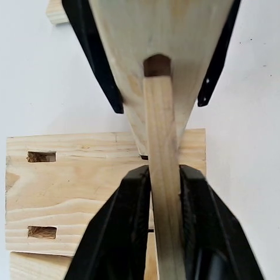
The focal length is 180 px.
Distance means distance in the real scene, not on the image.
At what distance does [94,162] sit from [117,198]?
0.105 m

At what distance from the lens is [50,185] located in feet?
0.571

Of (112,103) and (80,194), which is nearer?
(112,103)

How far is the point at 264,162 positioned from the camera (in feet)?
0.636

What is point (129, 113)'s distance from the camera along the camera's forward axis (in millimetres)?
113

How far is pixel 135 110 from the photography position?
0.108 m

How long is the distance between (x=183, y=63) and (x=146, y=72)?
17 millimetres

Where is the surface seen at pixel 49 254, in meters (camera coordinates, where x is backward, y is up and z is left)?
(-0.164, -0.104, 0.082)

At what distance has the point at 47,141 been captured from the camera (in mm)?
183

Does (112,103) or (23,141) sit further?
(23,141)

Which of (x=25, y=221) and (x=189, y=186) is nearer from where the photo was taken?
(x=189, y=186)

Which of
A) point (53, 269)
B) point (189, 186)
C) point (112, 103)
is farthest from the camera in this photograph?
point (53, 269)

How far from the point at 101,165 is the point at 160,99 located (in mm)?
104

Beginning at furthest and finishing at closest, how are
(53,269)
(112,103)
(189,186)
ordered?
(53,269) → (112,103) → (189,186)

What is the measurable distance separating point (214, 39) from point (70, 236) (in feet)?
0.588

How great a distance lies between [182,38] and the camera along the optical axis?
0.217ft

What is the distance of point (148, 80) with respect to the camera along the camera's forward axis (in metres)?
0.082

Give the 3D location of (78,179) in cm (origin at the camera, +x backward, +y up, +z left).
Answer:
(-16.9, -3.7, 5.6)

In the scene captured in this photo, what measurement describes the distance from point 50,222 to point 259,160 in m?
0.232

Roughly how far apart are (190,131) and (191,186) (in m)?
0.082

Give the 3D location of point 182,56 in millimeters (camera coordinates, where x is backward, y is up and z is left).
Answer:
(-73, 34, -18)

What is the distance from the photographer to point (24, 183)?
18.1cm

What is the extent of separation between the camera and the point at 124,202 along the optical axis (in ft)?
0.217
